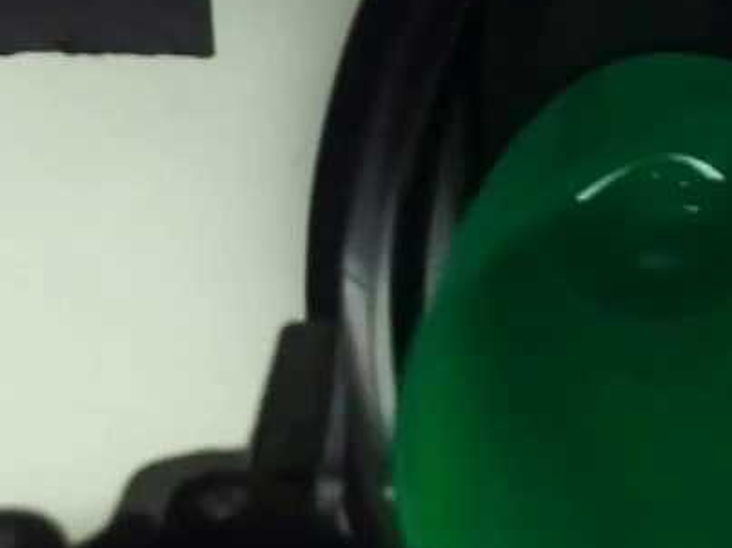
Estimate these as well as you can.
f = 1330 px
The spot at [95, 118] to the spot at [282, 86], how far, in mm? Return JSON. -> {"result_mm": 32}
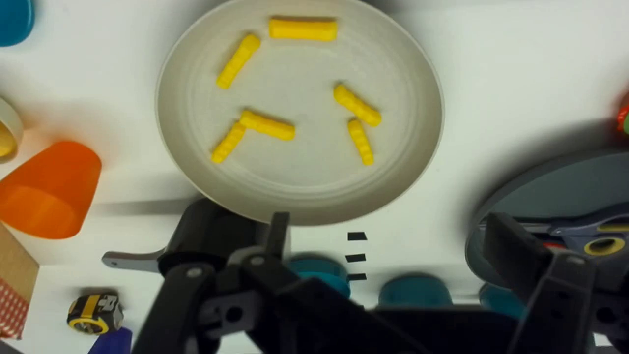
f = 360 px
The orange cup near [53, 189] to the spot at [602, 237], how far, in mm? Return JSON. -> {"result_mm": 582}
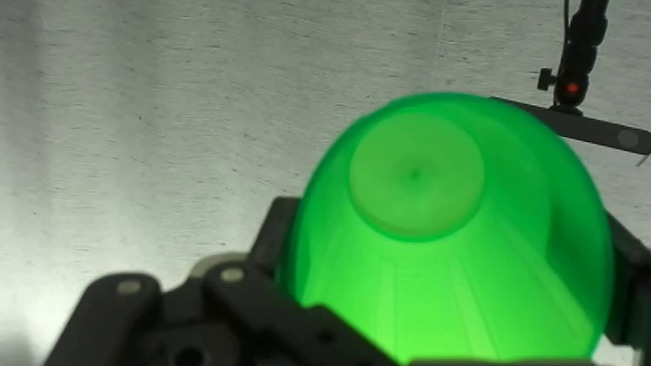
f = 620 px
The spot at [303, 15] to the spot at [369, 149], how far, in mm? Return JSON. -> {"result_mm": 825}
